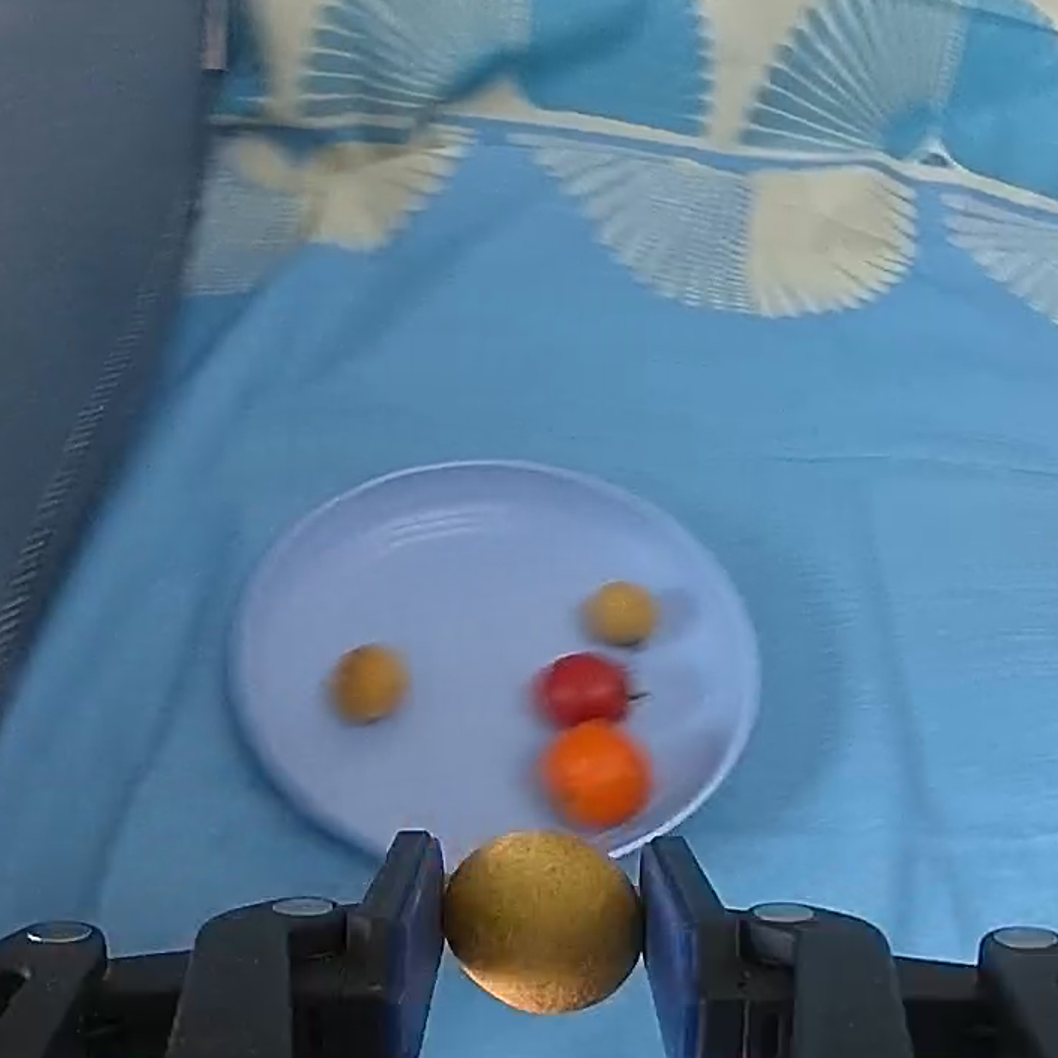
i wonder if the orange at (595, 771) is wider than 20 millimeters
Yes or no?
Yes
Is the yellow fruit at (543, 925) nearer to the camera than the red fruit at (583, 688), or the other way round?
I'd say the yellow fruit.
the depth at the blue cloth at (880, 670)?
Around 451 millimeters.
